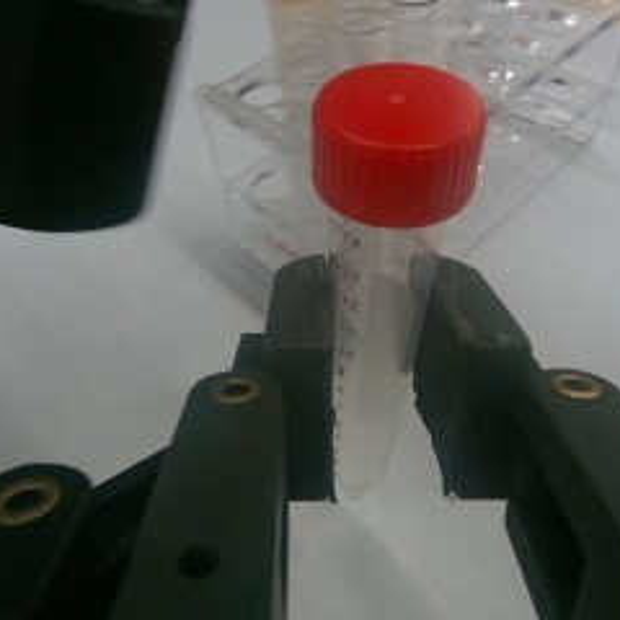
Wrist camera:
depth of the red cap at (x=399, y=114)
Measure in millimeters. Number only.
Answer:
57
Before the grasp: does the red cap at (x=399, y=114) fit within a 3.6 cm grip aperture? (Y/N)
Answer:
Y
